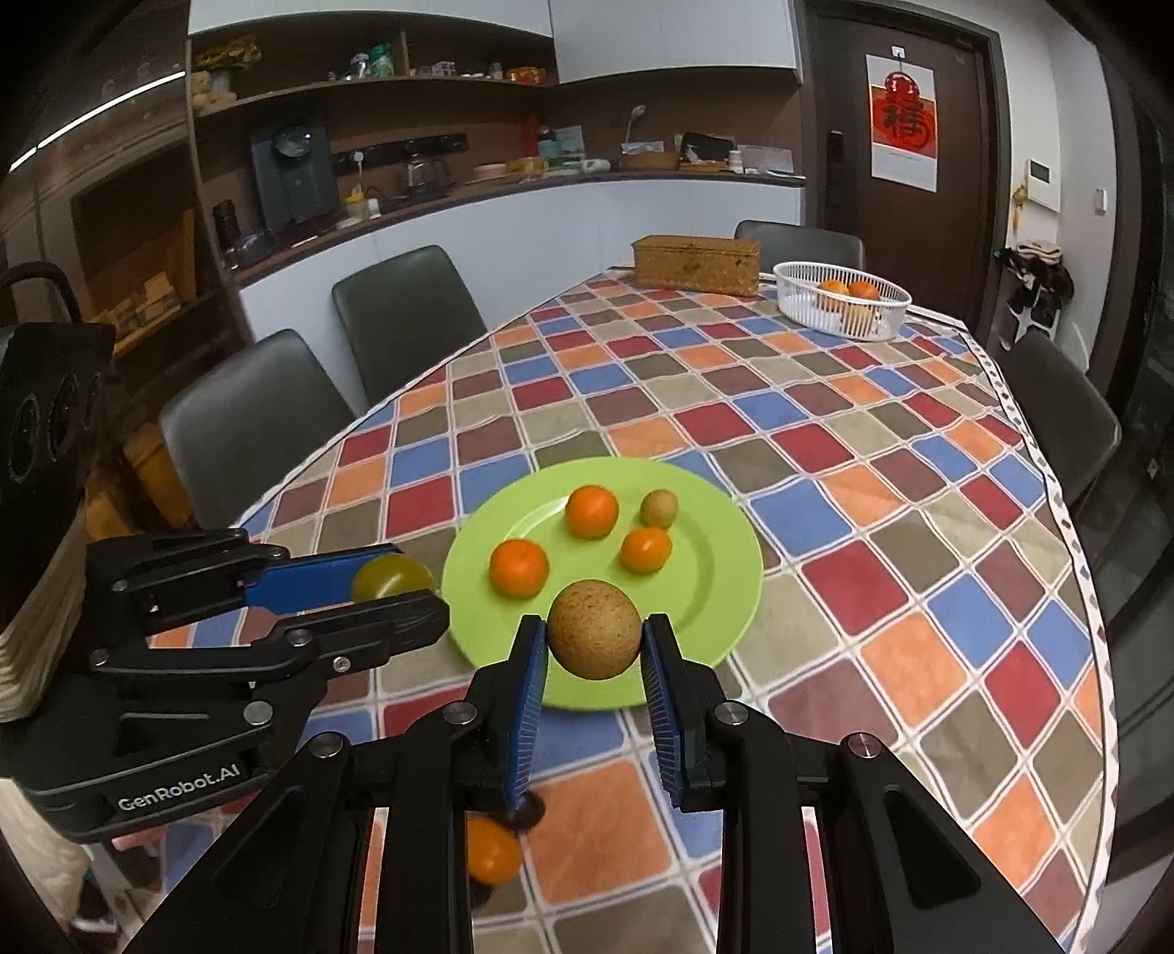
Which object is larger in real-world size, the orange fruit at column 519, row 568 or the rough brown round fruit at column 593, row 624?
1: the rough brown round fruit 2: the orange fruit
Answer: 2
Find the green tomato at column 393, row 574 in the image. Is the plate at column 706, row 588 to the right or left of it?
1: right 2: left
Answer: 1
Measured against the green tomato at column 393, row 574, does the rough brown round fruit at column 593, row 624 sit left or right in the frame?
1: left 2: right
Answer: 2
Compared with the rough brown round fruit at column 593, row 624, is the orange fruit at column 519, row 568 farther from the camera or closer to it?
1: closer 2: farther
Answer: 2
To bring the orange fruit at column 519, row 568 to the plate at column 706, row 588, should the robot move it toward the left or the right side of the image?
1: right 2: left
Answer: 1
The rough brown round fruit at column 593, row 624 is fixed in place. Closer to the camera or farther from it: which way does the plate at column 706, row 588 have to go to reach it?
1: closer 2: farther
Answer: 1
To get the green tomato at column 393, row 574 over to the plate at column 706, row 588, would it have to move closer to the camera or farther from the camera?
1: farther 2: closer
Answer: 1
